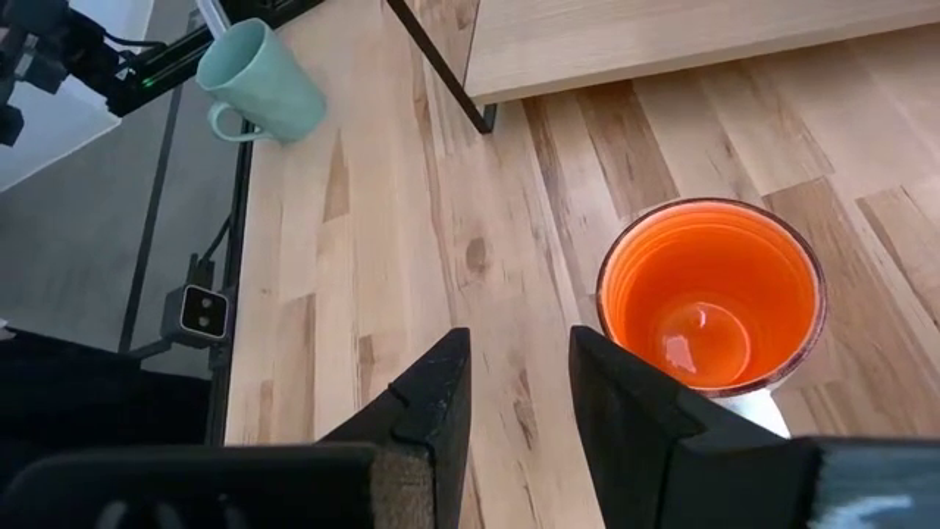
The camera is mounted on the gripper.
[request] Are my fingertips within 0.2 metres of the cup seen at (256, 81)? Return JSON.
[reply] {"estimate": false}
